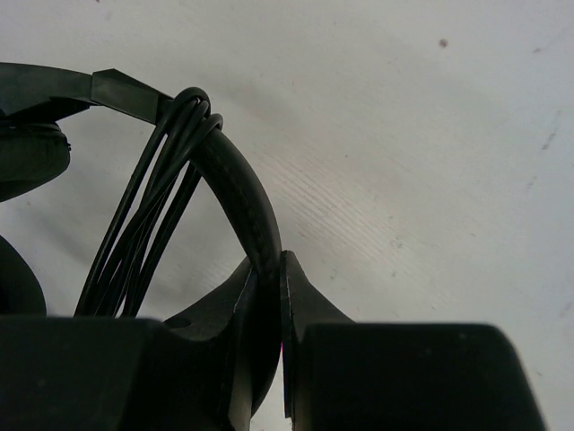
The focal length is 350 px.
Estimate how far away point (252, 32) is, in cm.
26.4
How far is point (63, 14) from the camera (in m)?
0.26
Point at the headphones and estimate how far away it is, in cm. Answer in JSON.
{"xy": [39, 94], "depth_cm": 11.6}
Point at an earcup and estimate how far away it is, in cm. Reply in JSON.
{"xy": [34, 150], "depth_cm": 12.5}
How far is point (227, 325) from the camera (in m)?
0.08
